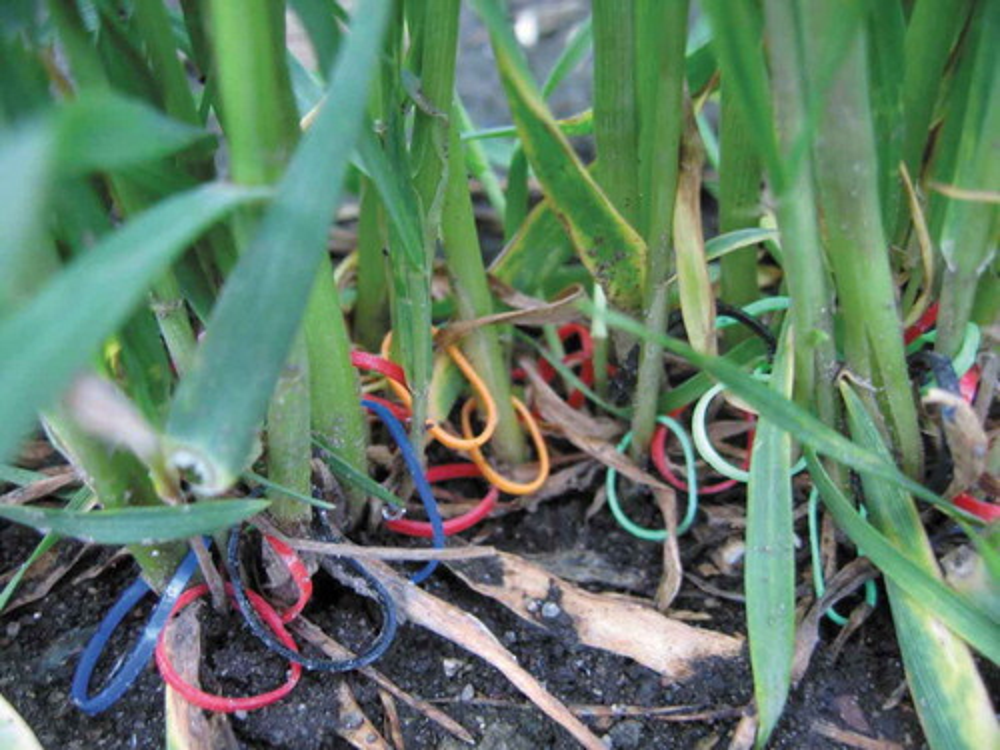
Quick one: the rubber band at (x=417, y=483) or the green grass blade at (x=785, y=413), which is farther out from the camera? Answer: The farther one is the rubber band.
From this photo, how wide is the green rubber band at (x=819, y=563)? In cm, please. Answer: Somewhere near 1.2 cm.
I'm wondering whether the red rubber band at (x=223, y=701) is less wide than 3.7 cm. Answer: Yes.
please estimate depth for the green rubber band at (x=819, y=563)
In cm, please. Answer: 24.7 cm.
At what distance from the camera does the red rubber band at (x=223, y=701) appear? In cm, please. Answer: Estimated at 23.1 cm.
